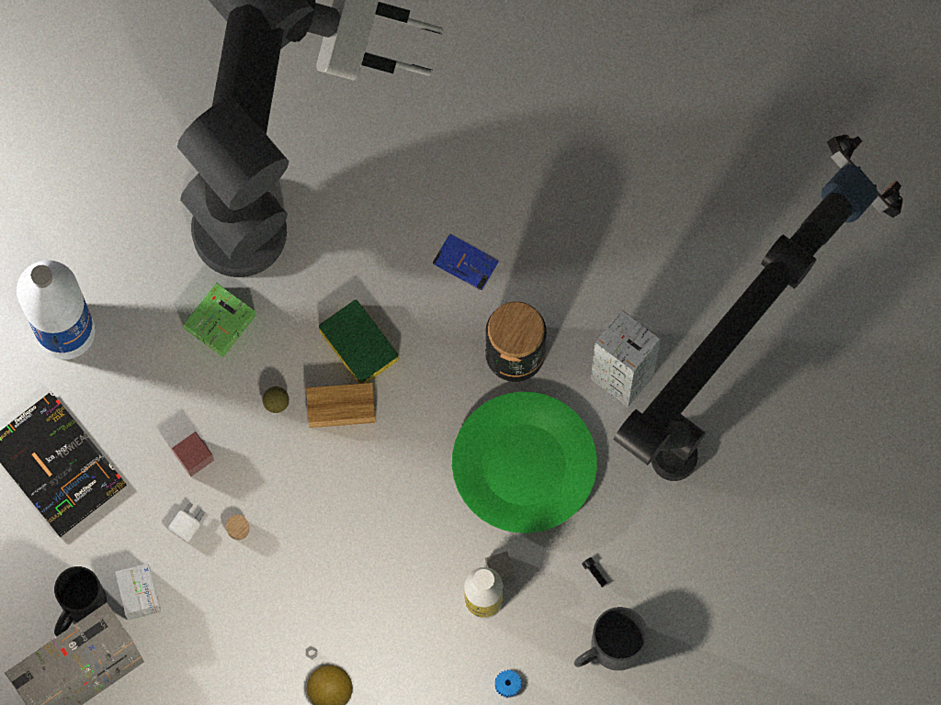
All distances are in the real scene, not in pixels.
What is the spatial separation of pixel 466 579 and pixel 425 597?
131 millimetres

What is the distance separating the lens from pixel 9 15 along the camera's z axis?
18.068 feet

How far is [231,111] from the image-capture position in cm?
504.8

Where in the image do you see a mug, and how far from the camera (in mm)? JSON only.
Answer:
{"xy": [617, 640], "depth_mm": 5258}

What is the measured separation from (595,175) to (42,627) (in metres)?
1.070

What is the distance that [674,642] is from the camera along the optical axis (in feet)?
17.261

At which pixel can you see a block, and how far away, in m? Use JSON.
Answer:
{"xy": [193, 453], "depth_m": 5.290}

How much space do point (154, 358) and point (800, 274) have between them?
104.7 centimetres

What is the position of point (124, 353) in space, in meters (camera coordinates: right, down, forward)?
(-0.516, 0.002, 5.373)

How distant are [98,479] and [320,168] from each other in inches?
22.90

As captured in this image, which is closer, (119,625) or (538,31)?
(119,625)

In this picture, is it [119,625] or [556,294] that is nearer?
[119,625]

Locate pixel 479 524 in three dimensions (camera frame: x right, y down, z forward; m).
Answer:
(0.013, 0.254, 5.306)

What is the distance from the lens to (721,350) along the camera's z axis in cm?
482.9

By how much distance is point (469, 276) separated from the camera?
540.0 cm

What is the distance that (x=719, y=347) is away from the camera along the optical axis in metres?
4.829

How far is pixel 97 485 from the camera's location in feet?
17.423

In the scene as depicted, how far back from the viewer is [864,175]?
16.465ft
